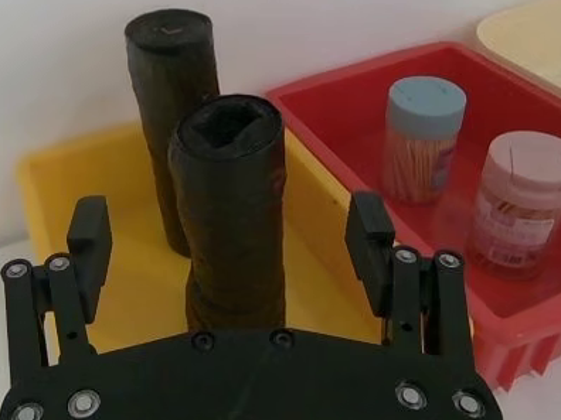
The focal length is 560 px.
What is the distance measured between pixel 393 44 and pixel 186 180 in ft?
1.036

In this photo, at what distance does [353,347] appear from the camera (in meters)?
0.123

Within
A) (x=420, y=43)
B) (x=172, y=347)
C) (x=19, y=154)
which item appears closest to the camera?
(x=172, y=347)

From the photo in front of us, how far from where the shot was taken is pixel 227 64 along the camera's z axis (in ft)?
1.335

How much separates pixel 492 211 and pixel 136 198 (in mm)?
246

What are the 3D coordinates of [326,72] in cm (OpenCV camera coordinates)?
(3.7, -11.2, 45.5)

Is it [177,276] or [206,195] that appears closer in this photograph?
[206,195]

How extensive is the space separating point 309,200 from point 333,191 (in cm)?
3.2

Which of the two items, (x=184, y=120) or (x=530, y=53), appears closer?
(x=184, y=120)

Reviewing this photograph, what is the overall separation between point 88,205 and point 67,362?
60 millimetres

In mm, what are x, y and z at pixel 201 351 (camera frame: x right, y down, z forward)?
(-17, 30, 119)

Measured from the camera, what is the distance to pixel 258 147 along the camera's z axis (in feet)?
0.702

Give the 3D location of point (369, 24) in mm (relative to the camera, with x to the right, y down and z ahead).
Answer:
(71, -150, 452)

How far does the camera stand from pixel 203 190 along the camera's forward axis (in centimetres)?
21.9

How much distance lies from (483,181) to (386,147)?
87 mm

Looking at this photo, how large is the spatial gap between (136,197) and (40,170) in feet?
0.253

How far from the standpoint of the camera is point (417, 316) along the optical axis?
0.149m

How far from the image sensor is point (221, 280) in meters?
0.258

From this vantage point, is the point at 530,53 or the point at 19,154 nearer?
the point at 19,154

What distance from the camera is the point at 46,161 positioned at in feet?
1.203

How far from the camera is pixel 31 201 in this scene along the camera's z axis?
33.1 centimetres

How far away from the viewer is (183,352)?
11.8 centimetres

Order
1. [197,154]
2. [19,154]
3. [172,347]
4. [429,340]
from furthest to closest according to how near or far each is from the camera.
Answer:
[19,154] > [197,154] > [429,340] > [172,347]
